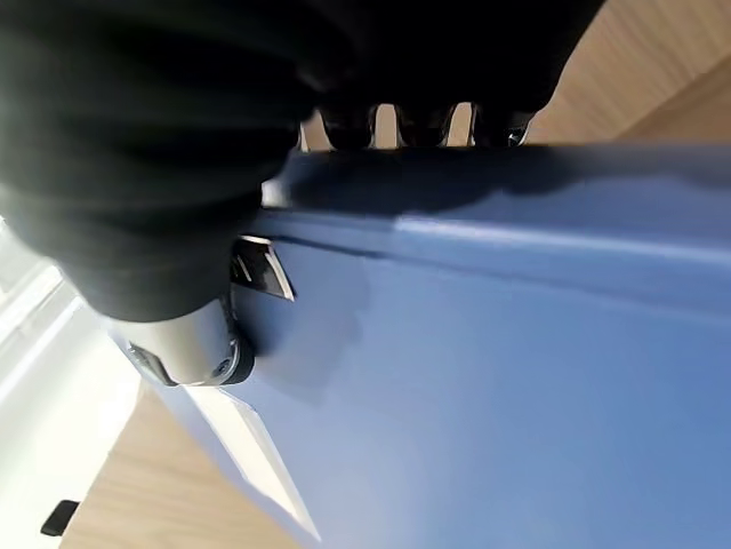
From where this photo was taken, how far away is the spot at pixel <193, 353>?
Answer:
3.4 inches.
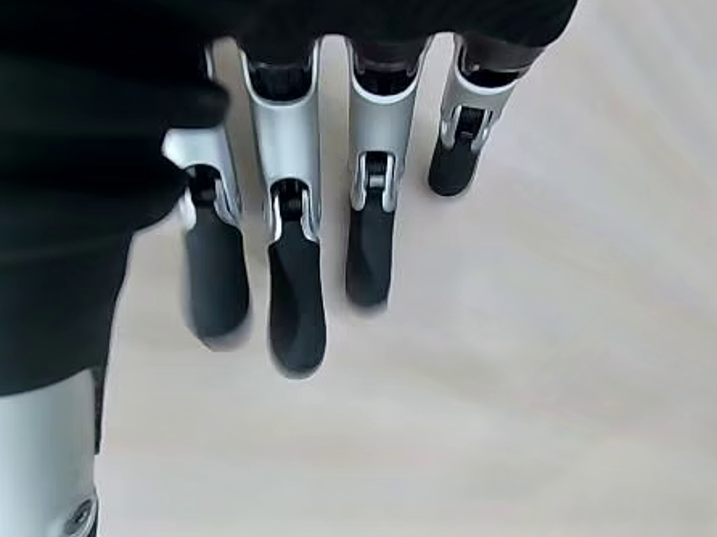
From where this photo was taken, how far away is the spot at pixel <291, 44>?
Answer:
3.3 inches.
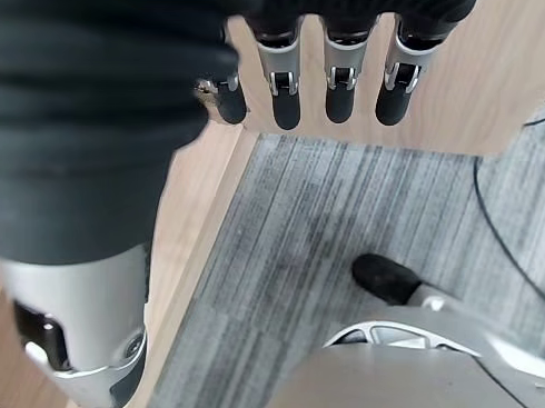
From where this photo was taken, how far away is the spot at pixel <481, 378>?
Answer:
7.1 inches.
